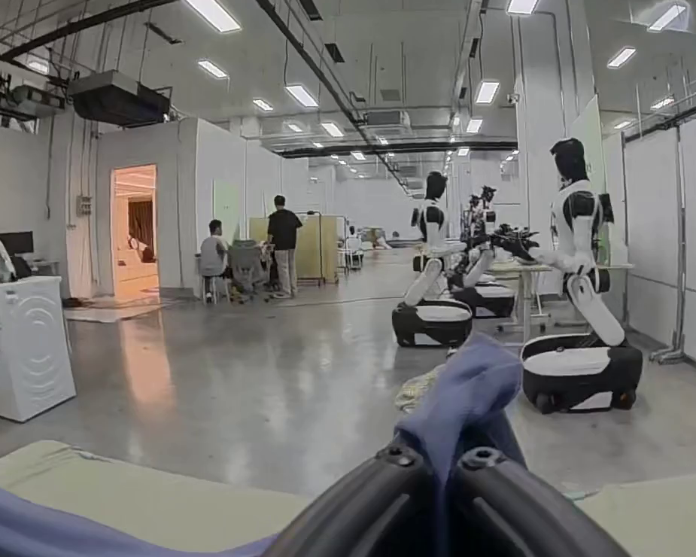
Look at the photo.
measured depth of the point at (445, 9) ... 637 cm
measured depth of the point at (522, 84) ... 534 cm
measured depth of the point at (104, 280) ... 748 cm
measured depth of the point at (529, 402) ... 239 cm
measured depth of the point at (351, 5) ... 666 cm
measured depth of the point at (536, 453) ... 179 cm
